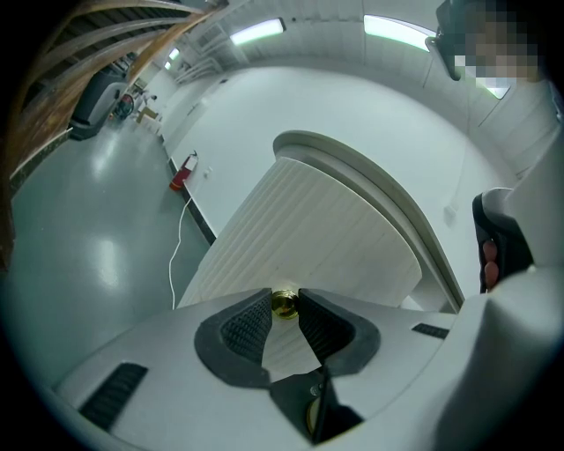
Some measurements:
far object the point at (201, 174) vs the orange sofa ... No orange sofa visible
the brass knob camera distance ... 9.3 centimeters
